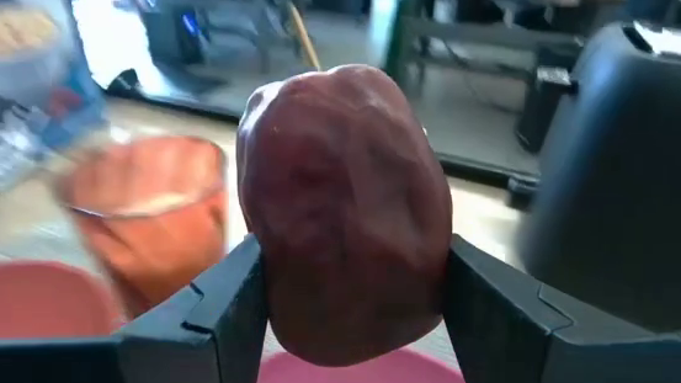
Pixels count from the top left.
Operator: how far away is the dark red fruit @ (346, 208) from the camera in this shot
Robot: 3.6 inches
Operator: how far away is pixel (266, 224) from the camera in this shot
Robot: 3.7 inches
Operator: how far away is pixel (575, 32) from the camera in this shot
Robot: 100.6 inches
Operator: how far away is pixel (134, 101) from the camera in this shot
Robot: 24.6 inches
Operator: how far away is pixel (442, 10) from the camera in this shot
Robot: 116.0 inches
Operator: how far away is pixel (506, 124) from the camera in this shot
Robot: 111.3 inches
